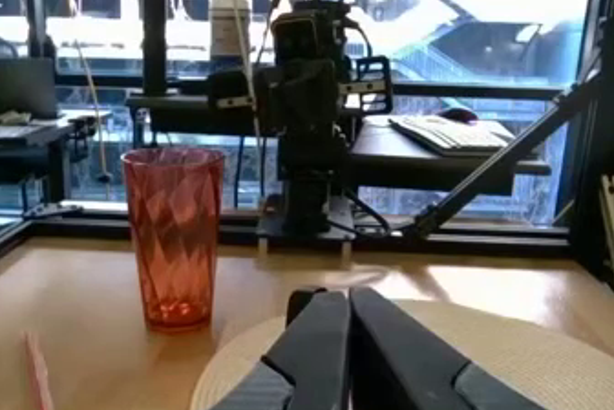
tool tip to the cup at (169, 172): 40.7 centimetres.
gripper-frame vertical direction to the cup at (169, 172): Down.
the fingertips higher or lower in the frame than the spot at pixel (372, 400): Higher.
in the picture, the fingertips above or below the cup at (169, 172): Below.
